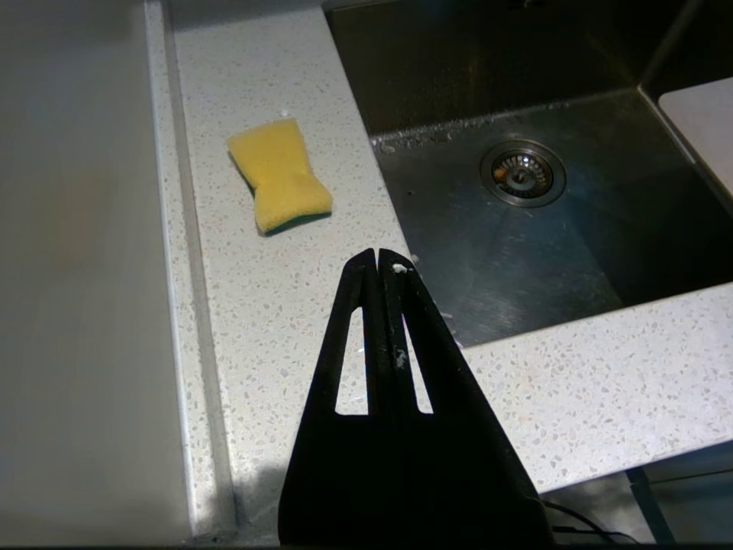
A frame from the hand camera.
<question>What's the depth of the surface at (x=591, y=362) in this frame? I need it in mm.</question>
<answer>I'd say 352 millimetres.</answer>
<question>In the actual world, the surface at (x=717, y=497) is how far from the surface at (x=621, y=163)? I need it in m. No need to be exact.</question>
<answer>It's about 0.60 metres.</answer>
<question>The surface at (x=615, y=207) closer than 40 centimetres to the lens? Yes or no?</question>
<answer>No</answer>
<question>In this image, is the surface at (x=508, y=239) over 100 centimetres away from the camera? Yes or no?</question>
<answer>No</answer>
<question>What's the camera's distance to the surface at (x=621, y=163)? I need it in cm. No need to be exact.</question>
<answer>72 centimetres, roughly.</answer>
